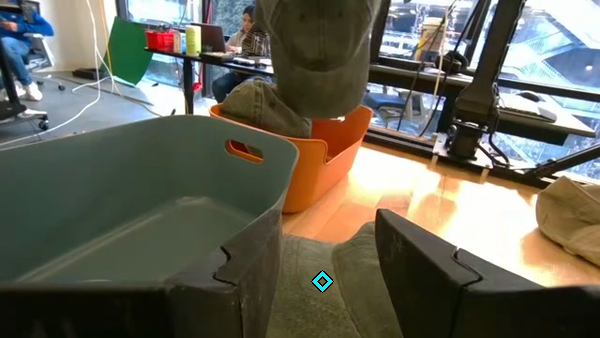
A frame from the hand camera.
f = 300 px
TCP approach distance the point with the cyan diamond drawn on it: 0.100 meters.
